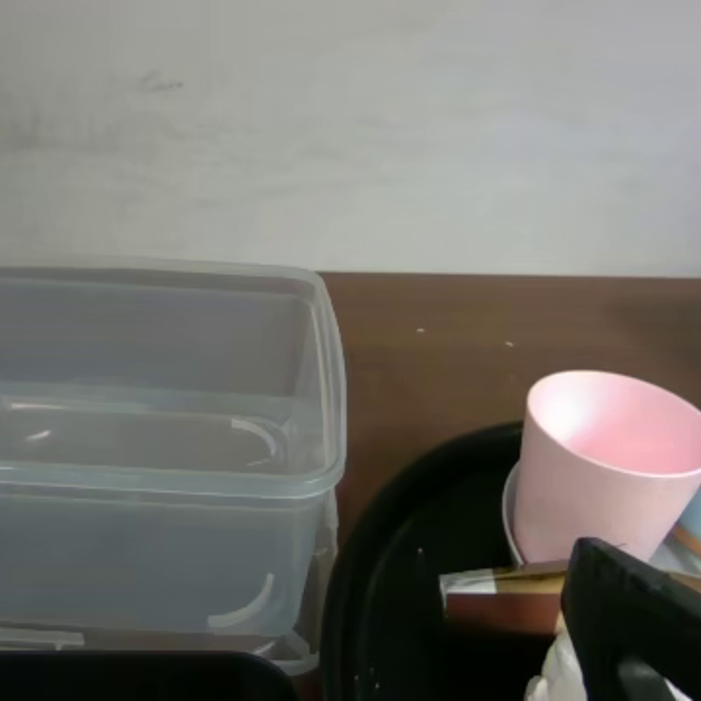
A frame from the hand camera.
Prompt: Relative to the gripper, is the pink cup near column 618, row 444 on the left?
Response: No

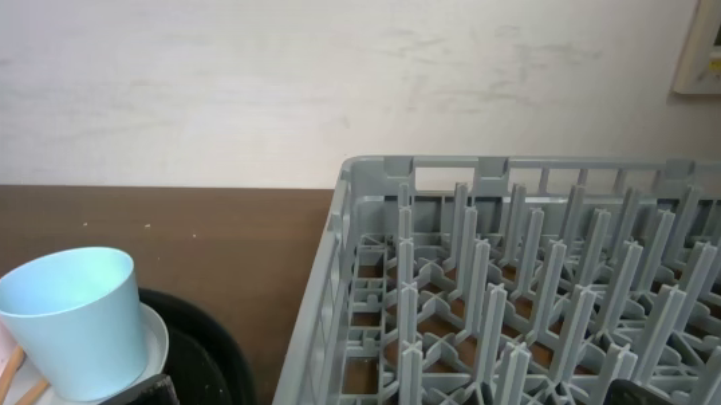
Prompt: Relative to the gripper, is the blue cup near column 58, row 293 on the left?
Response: Yes

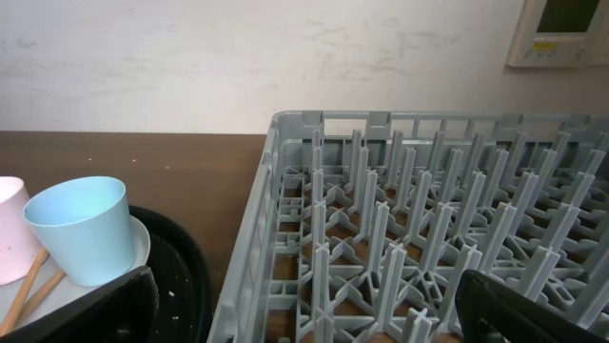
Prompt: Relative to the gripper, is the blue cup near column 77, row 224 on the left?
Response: Yes

